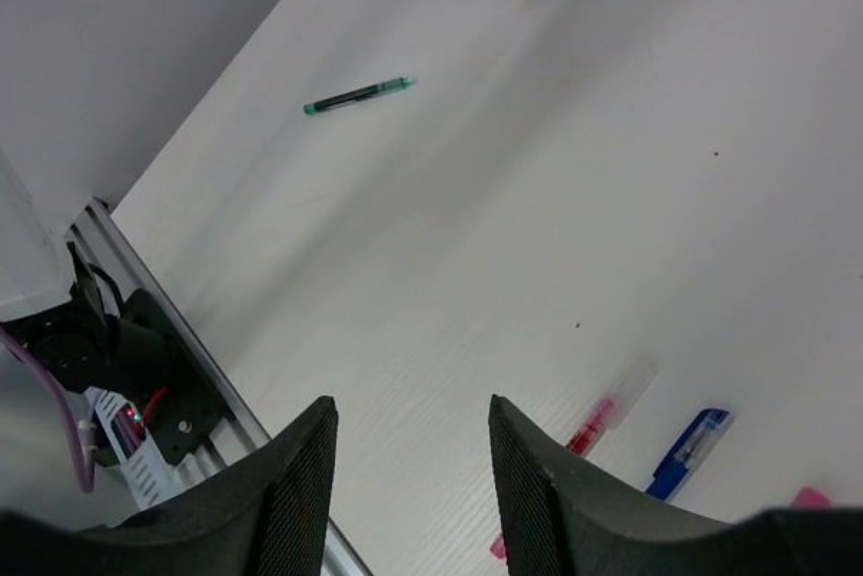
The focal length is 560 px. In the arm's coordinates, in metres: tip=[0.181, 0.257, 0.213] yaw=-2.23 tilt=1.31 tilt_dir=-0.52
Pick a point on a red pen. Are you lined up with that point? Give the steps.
Red pen: at (594, 421)
Going straight down, the gripper lands at: (579, 496)
Gap right in the image: about 0.014 m
Gap up in the image: about 0.041 m
Image right, in the arm's axes = (cos(yaw), sin(yaw)) = (cos(-2.23), sin(-2.23)) = (-0.612, -0.790)
Image up, in the arm's axes = (-sin(yaw), cos(yaw)) = (0.790, -0.612)
Move = gap right * image right + gap up * image up = 0.014 * (-0.612, -0.790) + 0.041 * (0.790, -0.612) = (0.024, -0.036) m
Target = tip + move = (0.181, 0.257) + (0.024, -0.036) = (0.205, 0.221) m
Distance to move = sqrt(0.024^2 + (-0.036)^2) = 0.043 m
Lined up (within 0.02 m)? 0.043 >= 0.02, so no
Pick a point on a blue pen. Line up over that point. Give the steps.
Blue pen: at (684, 453)
Going straight down, the gripper lands at: (579, 496)
Gap right in the image: about 0.059 m
Gap up in the image: about 0.018 m
Image right, in the arm's axes = (cos(yaw), sin(yaw)) = (cos(-2.23), sin(-2.23)) = (-0.612, -0.790)
Image up, in the arm's axes = (-sin(yaw), cos(yaw)) = (0.790, -0.612)
Move = gap right * image right + gap up * image up = 0.059 * (-0.612, -0.790) + 0.018 * (0.790, -0.612) = (-0.022, -0.058) m
Target = tip + move = (0.181, 0.257) + (-0.022, -0.058) = (0.159, 0.199) m
Distance to move = sqrt((-0.022)^2 + (-0.058)^2) = 0.062 m
Lined up before moving (within 0.02 m)? 0.062 >= 0.02, so no
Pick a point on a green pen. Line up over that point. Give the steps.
Green pen: at (359, 96)
Going straight down, the gripper lands at: (579, 496)
Gap right in the image: about -0.154 m
Gap up in the image: about 0.367 m
Image right, in the arm's axes = (cos(yaw), sin(yaw)) = (cos(-2.23), sin(-2.23)) = (-0.612, -0.790)
Image up, in the arm's axes = (-sin(yaw), cos(yaw)) = (0.790, -0.612)
Move = gap right * image right + gap up * image up = -0.154 * (-0.612, -0.790) + 0.367 * (0.790, -0.612) = (0.384, -0.103) m
Target = tip + move = (0.181, 0.257) + (0.384, -0.103) = (0.565, 0.154) m
Distance to move = sqrt(0.384^2 + (-0.103)^2) = 0.398 m
Lined up before moving (within 0.02 m)? 0.398 >= 0.02, so no
